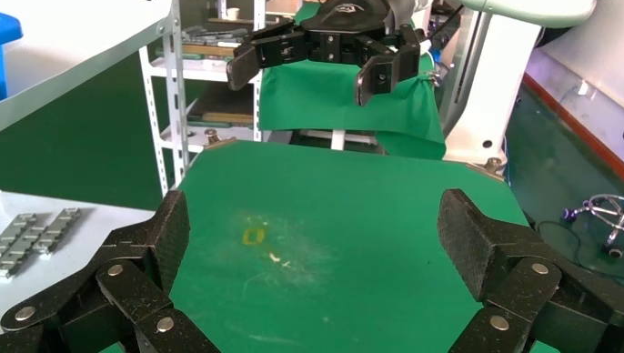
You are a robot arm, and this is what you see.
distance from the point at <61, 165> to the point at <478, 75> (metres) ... 2.09
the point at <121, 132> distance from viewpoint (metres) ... 2.30
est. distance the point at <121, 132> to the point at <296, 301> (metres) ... 2.17
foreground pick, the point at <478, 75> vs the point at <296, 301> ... point at <296, 301>
